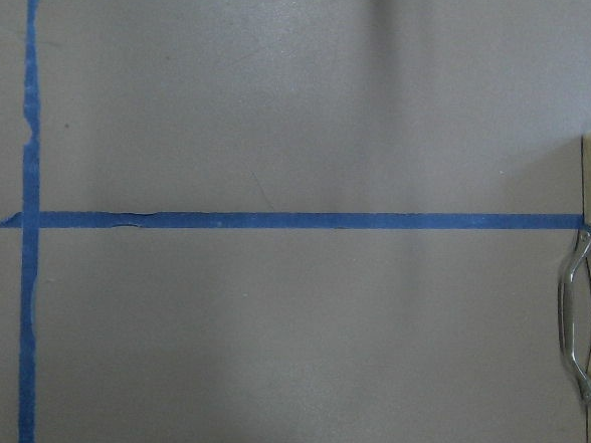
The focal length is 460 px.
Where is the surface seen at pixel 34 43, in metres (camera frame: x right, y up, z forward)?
(-0.160, 0.109, 0.284)

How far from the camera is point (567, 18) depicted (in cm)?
31.7

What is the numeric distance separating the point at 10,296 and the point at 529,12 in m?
0.38

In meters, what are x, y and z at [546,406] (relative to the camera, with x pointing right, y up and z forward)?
(0.166, -0.123, 0.308)

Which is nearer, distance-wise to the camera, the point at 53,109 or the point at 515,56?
the point at 53,109

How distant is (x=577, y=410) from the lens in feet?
1.02

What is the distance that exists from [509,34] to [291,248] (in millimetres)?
204

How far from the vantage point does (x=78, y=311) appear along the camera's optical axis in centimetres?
28.3

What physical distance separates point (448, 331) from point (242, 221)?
0.15 meters

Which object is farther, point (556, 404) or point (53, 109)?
point (556, 404)

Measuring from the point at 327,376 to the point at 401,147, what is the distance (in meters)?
0.15

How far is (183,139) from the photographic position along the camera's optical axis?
291 mm

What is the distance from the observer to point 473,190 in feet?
1.01

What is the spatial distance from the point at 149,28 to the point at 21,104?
0.09 meters

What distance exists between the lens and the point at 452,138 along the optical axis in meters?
0.31

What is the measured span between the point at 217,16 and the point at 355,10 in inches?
3.50

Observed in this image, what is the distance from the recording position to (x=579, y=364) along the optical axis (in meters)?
0.31

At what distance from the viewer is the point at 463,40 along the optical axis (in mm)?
309

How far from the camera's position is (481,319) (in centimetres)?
30.6

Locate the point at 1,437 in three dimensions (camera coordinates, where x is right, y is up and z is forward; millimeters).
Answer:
(-178, -131, 277)
